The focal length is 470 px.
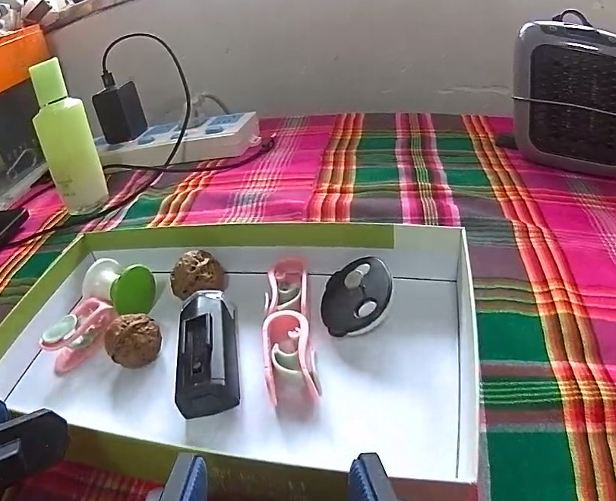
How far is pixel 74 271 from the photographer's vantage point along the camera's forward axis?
283 millimetres

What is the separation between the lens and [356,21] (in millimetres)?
562

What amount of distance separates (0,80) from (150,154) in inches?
10.61

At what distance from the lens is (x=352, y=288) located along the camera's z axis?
22.3 centimetres

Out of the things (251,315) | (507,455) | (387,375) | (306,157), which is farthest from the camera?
(306,157)

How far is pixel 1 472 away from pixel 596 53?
45.3 centimetres

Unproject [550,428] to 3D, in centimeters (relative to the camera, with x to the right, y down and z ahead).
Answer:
(10.5, 7.0, 17.0)

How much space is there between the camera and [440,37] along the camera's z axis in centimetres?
55.2

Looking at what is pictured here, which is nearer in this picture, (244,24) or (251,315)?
(251,315)

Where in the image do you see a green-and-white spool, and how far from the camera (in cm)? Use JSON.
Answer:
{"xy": [121, 286], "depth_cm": 24.5}

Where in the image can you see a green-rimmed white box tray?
[467,372]

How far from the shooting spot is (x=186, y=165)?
1.552 ft

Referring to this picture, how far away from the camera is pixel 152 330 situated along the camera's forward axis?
22.6 cm

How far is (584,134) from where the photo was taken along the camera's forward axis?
35.0cm

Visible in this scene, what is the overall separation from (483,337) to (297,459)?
0.367 ft

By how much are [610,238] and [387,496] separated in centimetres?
28.8

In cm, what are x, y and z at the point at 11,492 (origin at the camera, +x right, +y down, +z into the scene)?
(-14.1, 10.8, 16.7)

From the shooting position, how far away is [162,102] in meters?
0.654

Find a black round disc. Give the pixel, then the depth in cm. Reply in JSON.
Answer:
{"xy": [358, 296], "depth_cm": 22.5}

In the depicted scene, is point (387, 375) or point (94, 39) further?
point (94, 39)
